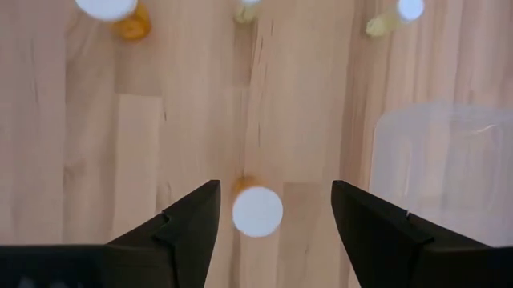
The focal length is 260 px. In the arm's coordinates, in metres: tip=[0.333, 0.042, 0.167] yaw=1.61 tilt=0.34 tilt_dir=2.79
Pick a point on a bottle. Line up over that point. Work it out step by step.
Bottle: pixel (122, 12)
Going straight down, the gripper lands at: (242, 155)
Error right in the picture ≈ -0.100 m
Error up in the picture ≈ 0.118 m
Picture right, in the arm's axes = (cos(yaw), sin(yaw)) = (cos(1.61), sin(1.61)) = (-0.039, 0.999)
Picture up, in the arm's axes = (-sin(yaw), cos(yaw)) = (-0.999, -0.039)
Move = error right * picture right + error up * picture up = -0.100 * (-0.039, 0.999) + 0.118 * (-0.999, -0.039) = (-0.114, -0.105) m
New position = tip + move = (0.333, 0.042) + (-0.114, -0.105) = (0.219, -0.063) m
Distance to move = sqrt((-0.114)^2 + (-0.105)^2) = 0.155 m
Already lined up (within 0.02 m)? 0.155 >= 0.02, so no
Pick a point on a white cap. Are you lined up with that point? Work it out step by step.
White cap: pixel (257, 210)
Going straight down, the gripper lands at: (242, 155)
Error right in the picture ≈ 0.007 m
Error up in the picture ≈ -0.043 m
Picture right, in the arm's axes = (cos(yaw), sin(yaw)) = (cos(1.61), sin(1.61)) = (-0.039, 0.999)
Picture up, in the arm's axes = (-sin(yaw), cos(yaw)) = (-0.999, -0.039)
Move = error right * picture right + error up * picture up = 0.007 * (-0.039, 0.999) + (-0.043) * (-0.999, -0.039) = (0.043, 0.009) m
New position = tip + move = (0.333, 0.042) + (0.043, 0.009) = (0.376, 0.051) m
Distance to move = sqrt(0.043^2 + 0.009^2) = 0.044 m
Lined up (within 0.02 m)? 0.044 >= 0.02, so no
